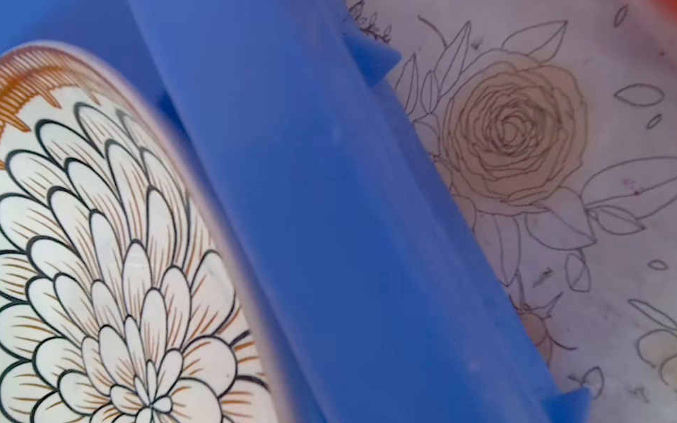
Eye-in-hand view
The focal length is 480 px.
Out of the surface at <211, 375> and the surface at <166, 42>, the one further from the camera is the surface at <211, 375>.
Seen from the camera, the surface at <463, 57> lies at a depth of 5.6 inches.
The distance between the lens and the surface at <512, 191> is 5.4 inches.
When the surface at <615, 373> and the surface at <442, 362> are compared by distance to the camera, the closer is the surface at <442, 362>.
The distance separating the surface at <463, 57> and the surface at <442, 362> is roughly 4.4 inches.
